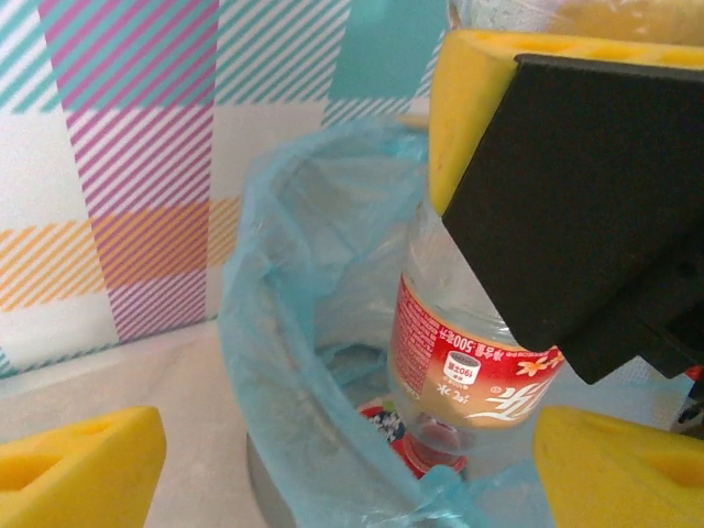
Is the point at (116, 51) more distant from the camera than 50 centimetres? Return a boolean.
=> False
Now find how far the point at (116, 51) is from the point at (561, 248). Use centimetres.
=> Best guess: 25.6 centimetres.
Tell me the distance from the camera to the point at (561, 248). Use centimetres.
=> I'd estimate 7.4 centimetres.
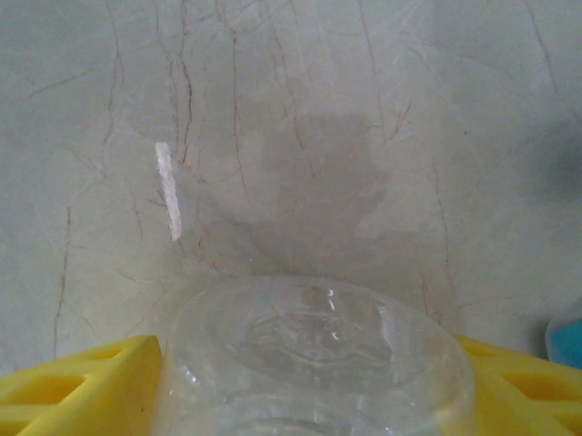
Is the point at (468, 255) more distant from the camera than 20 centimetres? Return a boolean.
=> False
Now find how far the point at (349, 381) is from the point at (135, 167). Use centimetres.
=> Best guess: 7.9 centimetres.
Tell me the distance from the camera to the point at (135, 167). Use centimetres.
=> I'd estimate 10.0 centimetres.
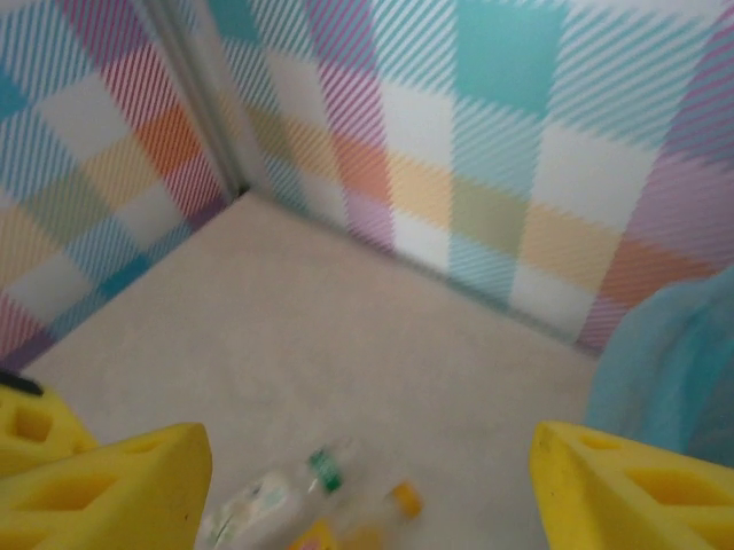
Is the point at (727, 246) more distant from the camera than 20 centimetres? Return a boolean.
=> True
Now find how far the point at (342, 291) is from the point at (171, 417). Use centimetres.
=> Best guess: 25.8 centimetres.
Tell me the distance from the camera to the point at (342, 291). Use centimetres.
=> I'd estimate 60.8 centimetres.
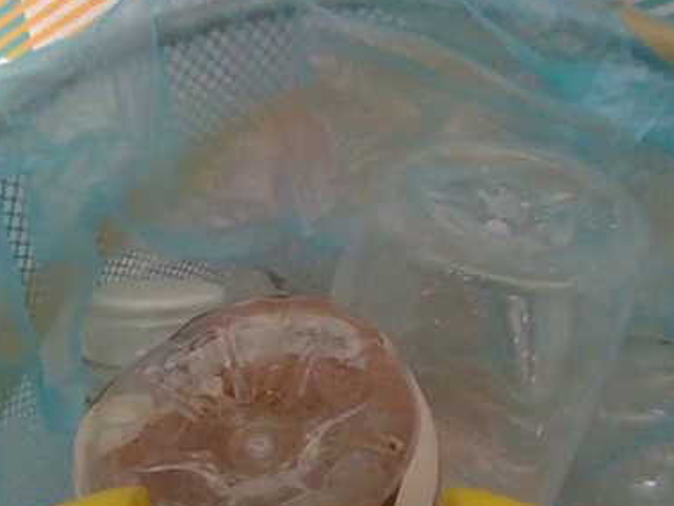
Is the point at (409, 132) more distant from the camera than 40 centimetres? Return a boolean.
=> False
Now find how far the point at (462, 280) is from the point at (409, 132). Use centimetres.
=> Best guess: 4.4 centimetres.
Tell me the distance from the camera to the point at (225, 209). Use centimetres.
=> I'd estimate 16.8 centimetres.
